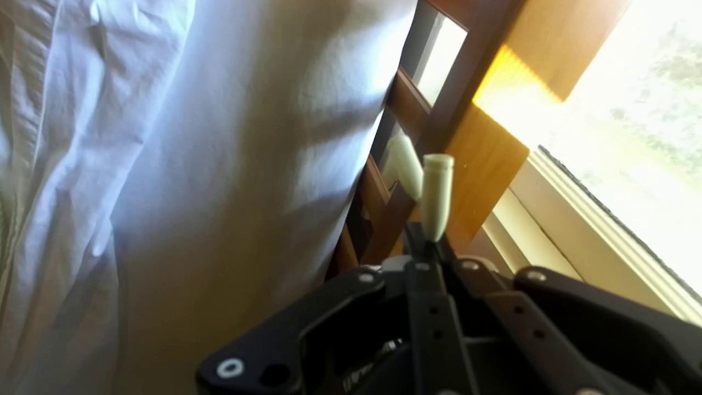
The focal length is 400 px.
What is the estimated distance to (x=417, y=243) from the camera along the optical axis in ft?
0.487

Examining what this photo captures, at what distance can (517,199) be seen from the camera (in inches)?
17.22

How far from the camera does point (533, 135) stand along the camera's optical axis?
0.271 meters

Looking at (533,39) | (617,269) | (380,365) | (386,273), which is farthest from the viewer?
(617,269)

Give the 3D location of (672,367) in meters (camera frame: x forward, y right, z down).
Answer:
(0.091, 0.072, 0.038)

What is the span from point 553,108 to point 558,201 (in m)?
0.158

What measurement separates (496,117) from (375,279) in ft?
0.574

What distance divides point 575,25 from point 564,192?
0.206m

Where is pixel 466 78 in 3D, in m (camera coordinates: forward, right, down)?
(0.244, 0.069, -0.073)

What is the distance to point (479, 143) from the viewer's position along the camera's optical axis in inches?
10.42

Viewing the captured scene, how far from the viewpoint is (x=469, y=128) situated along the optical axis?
25.6 cm

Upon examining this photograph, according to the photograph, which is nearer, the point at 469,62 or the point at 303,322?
the point at 303,322

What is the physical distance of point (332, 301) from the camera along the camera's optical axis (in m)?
0.109

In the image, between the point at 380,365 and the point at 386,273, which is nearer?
the point at 380,365

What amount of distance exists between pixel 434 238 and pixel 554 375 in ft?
0.249

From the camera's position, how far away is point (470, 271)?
0.126m

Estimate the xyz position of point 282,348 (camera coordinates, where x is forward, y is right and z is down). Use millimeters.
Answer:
(92, -16, 34)

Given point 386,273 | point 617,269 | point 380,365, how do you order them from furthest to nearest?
point 617,269 → point 386,273 → point 380,365

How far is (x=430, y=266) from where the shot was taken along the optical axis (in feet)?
0.423

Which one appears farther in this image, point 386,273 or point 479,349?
point 386,273

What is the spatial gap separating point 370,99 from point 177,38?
166 millimetres

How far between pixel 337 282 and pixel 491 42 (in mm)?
177

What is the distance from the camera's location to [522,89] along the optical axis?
0.244 m
